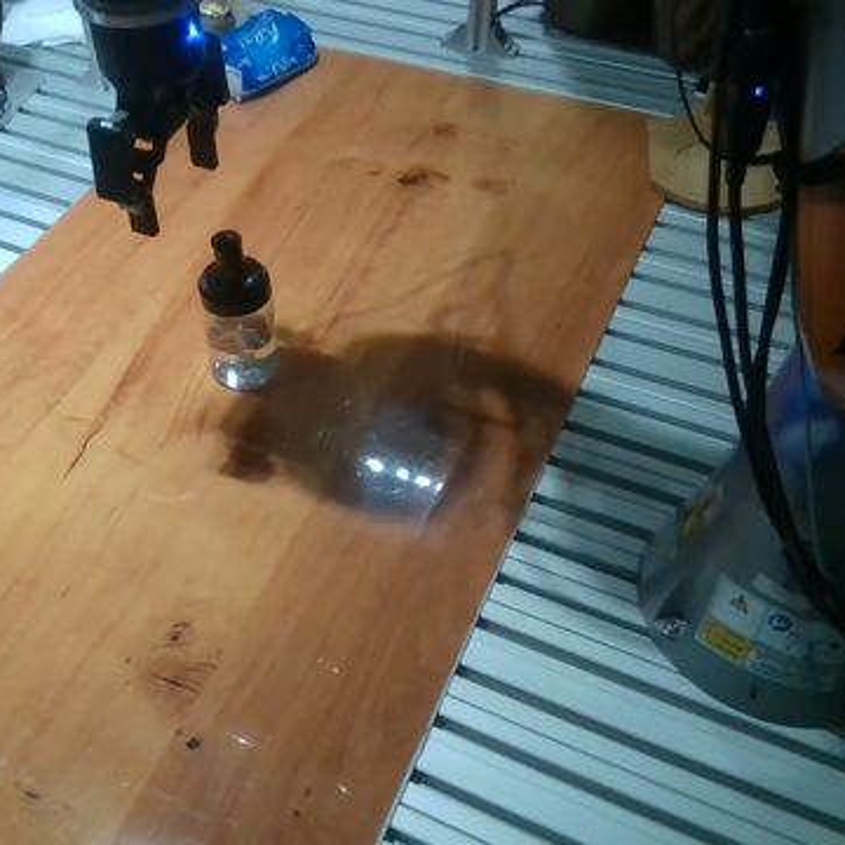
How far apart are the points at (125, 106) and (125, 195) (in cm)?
6.0
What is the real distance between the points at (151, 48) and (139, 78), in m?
0.024
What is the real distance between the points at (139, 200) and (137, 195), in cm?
0.5
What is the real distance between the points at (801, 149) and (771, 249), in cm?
5.9
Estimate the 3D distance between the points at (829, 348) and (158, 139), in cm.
46.2
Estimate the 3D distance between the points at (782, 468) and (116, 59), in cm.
50.4
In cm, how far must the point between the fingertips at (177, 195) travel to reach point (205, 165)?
4.3
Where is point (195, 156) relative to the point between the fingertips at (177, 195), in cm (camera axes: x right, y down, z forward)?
1.2, -3.6, 2.1
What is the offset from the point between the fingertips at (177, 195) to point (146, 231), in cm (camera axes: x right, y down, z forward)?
-1.8, 3.4, -3.7
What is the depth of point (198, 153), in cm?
85.7
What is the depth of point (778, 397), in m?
0.686
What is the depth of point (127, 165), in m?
0.742
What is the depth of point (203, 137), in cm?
84.2
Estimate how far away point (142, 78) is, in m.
0.723
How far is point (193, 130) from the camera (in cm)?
84.1
